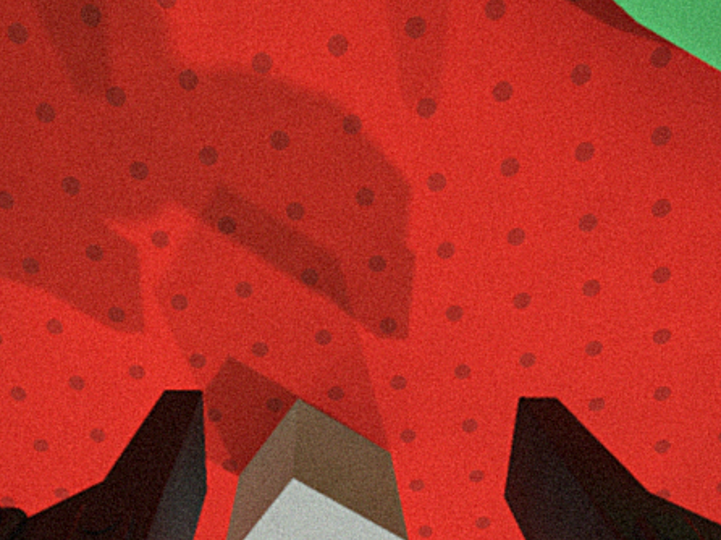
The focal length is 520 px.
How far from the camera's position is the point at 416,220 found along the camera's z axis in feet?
0.43

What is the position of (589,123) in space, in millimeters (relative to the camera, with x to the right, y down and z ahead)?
(53, -34, 128)

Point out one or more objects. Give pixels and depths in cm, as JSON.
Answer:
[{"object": "cube", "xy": [314, 516], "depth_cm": 11.8}]

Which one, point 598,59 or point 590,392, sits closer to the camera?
point 598,59

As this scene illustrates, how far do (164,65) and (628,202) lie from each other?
4.54 inches

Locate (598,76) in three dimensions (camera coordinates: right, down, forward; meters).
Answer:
(0.053, -0.044, 0.124)

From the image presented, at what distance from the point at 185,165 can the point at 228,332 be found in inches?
1.77

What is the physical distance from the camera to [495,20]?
119mm

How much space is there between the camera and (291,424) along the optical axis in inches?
5.39

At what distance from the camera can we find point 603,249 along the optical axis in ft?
0.45

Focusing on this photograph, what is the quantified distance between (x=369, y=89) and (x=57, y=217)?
0.08m

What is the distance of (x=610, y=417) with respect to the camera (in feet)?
0.51

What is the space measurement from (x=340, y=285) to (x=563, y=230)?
5.7 centimetres

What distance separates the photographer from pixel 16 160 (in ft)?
0.39

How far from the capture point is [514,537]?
166mm

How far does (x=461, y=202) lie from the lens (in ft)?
0.43
